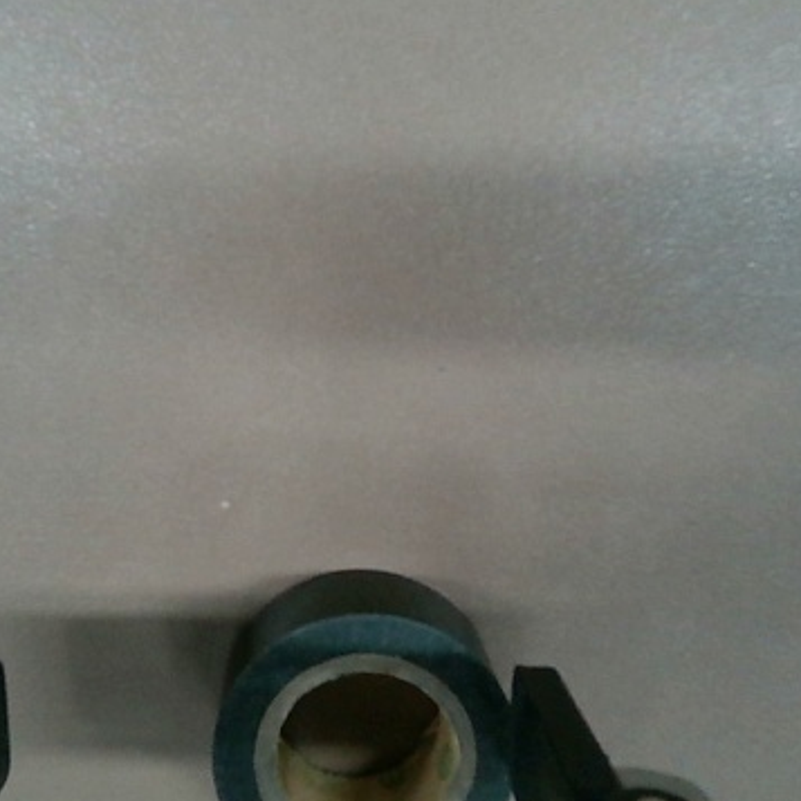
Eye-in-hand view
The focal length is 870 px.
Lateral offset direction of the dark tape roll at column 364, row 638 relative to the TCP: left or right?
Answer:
right
